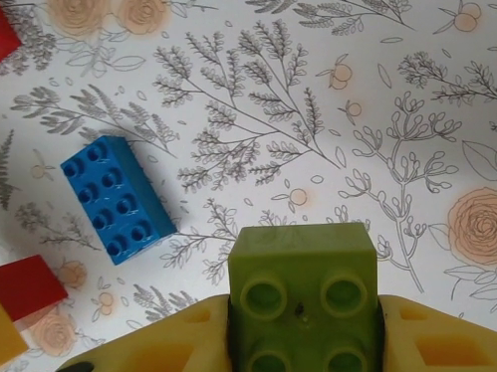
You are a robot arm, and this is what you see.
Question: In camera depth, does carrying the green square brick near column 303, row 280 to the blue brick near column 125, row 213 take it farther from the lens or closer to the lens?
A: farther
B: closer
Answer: A

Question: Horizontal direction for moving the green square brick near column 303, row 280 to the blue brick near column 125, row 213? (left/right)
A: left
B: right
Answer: A

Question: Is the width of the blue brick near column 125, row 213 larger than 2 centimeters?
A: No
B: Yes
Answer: B

